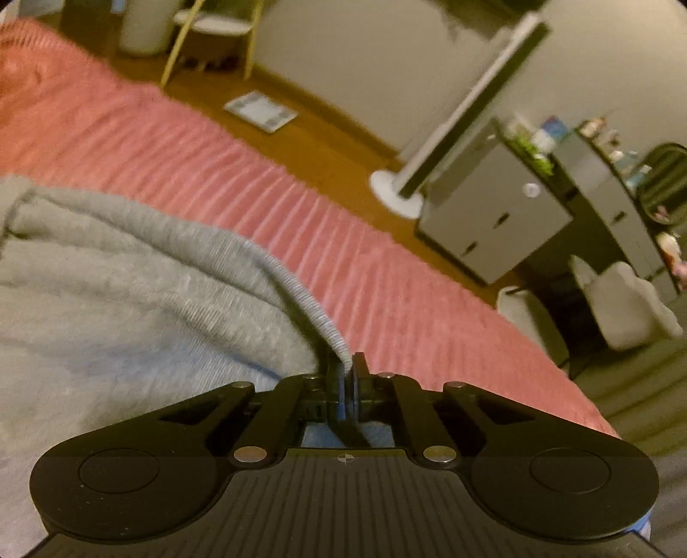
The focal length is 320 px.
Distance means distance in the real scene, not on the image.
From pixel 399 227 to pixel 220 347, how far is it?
1213 millimetres

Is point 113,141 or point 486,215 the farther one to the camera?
point 486,215

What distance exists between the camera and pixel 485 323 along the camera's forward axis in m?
0.292

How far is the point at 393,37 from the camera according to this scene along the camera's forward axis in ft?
3.691

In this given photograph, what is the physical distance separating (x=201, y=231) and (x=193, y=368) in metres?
0.063

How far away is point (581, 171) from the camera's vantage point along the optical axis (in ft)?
2.980

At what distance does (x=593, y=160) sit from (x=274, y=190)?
3.937 ft

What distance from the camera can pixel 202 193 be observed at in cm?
20.3

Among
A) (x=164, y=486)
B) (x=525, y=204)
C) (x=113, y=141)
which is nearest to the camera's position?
(x=164, y=486)

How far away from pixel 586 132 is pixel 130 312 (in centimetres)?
156.0

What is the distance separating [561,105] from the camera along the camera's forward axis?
3.288ft

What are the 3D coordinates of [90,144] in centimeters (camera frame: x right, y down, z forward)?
(-20.1, -11.2, 17.3)

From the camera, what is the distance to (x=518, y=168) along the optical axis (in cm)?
94.8

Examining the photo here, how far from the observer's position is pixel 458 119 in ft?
3.444

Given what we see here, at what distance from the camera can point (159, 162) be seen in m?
0.199

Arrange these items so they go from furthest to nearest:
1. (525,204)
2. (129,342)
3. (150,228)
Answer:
(525,204) → (150,228) → (129,342)

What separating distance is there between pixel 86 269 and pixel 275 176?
0.562 feet

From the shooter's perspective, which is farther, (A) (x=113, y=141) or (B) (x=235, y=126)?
(B) (x=235, y=126)

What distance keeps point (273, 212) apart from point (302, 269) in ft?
0.162

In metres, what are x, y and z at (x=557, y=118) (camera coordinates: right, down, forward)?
(0.918, -0.738, 1.036)

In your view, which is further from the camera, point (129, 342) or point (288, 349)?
point (288, 349)

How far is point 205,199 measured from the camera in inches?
7.97

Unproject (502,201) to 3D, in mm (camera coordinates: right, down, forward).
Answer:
(565, -317, 1048)
